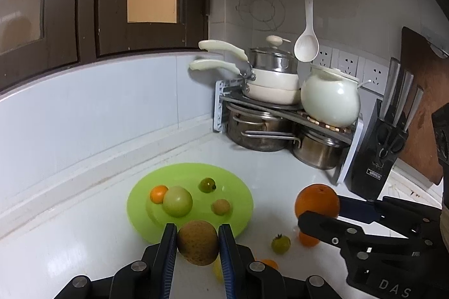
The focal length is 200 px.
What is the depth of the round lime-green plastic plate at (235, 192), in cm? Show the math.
Real size ≈ 22.3 cm
Edges: (126, 206), (252, 196)
Size in the image = sqrt((252 - 126)^2 + (206 - 196)^2) = 126 px
Depth = focal length * real size / size in the image = 200 * 22.3 / 126 = 35.4 cm
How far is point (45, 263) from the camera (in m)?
0.23
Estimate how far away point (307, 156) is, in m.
0.46
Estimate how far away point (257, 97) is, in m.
0.47
